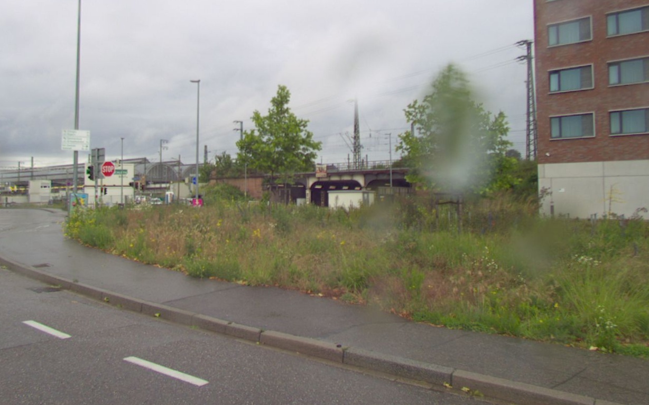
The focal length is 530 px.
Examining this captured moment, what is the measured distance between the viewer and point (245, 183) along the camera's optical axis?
235 ft

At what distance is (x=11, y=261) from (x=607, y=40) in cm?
3634

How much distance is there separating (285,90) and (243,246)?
15218mm

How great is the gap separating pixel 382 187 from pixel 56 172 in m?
43.1

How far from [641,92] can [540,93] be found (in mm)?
5423

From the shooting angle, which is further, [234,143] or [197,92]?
[197,92]

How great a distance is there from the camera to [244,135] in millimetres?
24967

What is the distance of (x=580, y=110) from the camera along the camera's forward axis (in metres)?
36.1

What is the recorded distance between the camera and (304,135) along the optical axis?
24757 mm

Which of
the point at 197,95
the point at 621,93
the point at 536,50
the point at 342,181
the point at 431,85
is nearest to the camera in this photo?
the point at 431,85

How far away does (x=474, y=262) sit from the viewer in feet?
30.6

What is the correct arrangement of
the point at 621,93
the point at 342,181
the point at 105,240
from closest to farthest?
the point at 105,240 → the point at 621,93 → the point at 342,181

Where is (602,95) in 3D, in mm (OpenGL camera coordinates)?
(17062, 6583, -35538)

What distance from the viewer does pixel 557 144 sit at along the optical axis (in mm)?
36858

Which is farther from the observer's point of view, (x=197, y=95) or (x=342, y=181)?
(x=342, y=181)

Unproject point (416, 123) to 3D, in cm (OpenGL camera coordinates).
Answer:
(283, 244, -1720)

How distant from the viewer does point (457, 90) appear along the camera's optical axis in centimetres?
1707

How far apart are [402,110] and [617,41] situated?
24.5 m

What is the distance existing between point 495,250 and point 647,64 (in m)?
30.1

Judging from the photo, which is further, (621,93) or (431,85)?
(621,93)

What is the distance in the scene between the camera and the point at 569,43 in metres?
36.4

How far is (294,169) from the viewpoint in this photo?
23.3 m

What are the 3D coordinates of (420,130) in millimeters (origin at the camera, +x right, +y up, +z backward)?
(3007, 2262, -17454)
